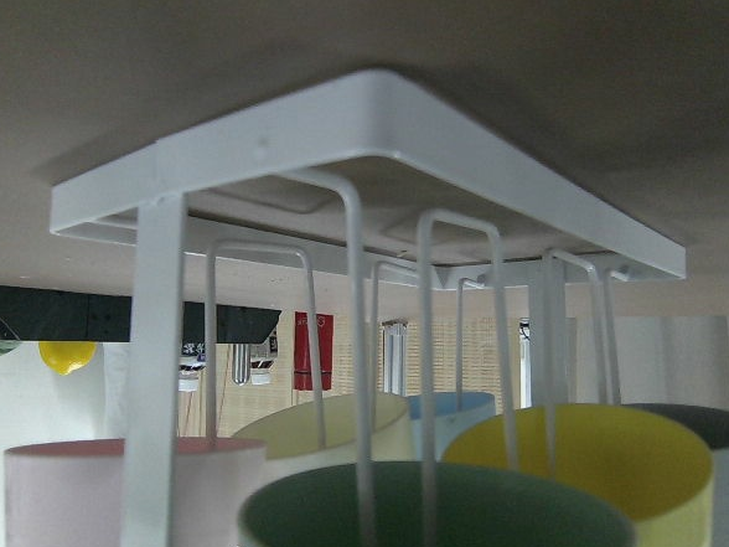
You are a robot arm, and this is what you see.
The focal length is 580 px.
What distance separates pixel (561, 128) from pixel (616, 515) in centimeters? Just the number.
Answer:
8.3
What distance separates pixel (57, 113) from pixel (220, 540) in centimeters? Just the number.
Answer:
11.5
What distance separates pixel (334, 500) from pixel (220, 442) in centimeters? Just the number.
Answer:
5.4
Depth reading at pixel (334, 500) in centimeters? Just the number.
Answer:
15.2
